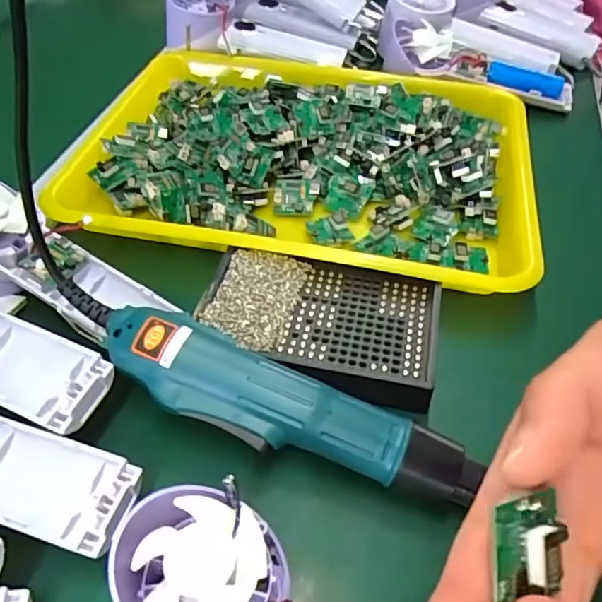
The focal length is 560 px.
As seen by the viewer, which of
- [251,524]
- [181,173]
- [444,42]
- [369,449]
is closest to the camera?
[251,524]

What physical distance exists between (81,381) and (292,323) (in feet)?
0.391

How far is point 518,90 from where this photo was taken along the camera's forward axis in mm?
505

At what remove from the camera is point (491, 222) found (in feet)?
1.284

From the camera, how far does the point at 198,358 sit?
277 mm

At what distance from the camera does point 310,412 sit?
0.263 m

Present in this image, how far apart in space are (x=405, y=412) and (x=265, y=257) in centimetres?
12.8

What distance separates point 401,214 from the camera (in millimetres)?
393

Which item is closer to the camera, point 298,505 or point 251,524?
point 251,524

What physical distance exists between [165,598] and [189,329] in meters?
0.122

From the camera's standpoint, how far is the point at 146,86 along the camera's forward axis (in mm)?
490

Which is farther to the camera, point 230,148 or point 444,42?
point 444,42

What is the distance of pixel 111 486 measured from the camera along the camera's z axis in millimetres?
251

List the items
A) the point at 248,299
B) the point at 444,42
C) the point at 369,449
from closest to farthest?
the point at 369,449, the point at 248,299, the point at 444,42

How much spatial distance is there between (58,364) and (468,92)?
40.3 cm

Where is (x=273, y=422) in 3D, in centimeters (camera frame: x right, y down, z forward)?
(-1.3, 5.8, 26.4)

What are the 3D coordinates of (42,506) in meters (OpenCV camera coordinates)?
(-0.116, 0.093, 0.252)

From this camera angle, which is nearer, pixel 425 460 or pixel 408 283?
pixel 425 460

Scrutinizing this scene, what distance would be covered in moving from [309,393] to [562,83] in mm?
420

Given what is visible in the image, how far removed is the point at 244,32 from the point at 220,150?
17.7 centimetres

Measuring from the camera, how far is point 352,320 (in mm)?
334

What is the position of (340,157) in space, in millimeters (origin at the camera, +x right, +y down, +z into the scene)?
(29, -105, 410)

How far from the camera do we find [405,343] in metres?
0.322
